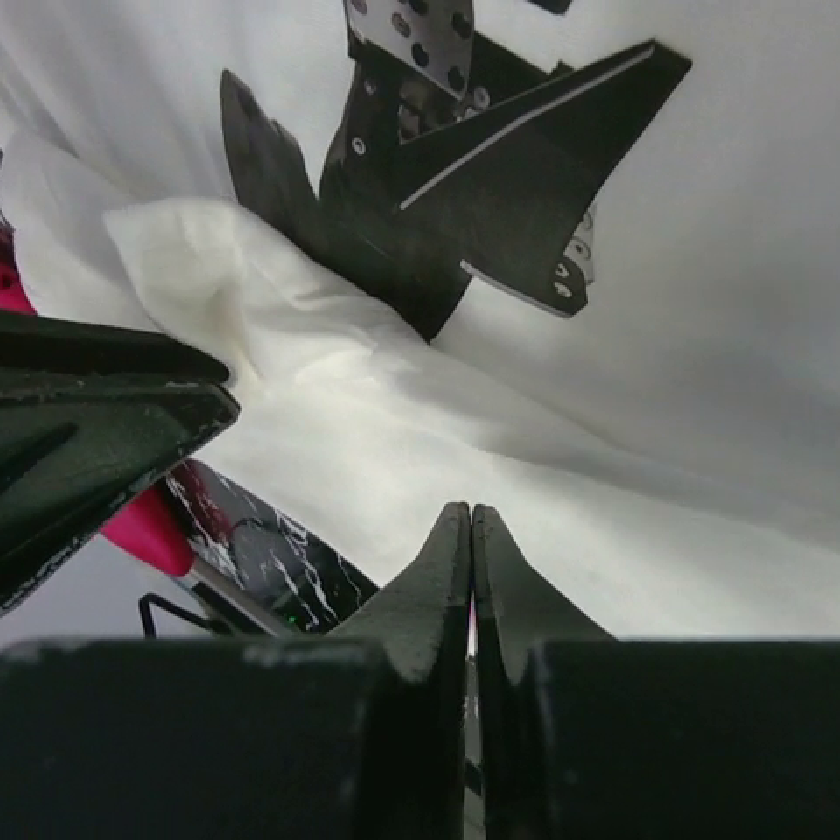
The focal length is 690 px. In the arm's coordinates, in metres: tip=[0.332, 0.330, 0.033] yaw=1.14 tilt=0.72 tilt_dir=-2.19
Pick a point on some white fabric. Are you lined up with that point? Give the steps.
White fabric: pixel (800, 333)
Where the gripper would land, going straight down: (507, 483)
Gap right in the picture ≈ 0.047 m
Gap up in the picture ≈ 0.058 m
Picture right, in the arm's axes = (cos(yaw), sin(yaw)) = (cos(1.14), sin(1.14)) = (0.418, 0.909)
Picture up, in the arm's axes = (-sin(yaw), cos(yaw)) = (-0.909, 0.418)
Move = gap right * picture right + gap up * picture up = 0.047 * (0.418, 0.909) + 0.058 * (-0.909, 0.418) = (-0.033, 0.067) m
New position = tip + move = (0.332, 0.330) + (-0.033, 0.067) = (0.299, 0.397) m
Distance to move = sqrt((-0.033)^2 + 0.067^2) = 0.075 m
Lined up (within 0.02 m)? 0.075 >= 0.02, so no
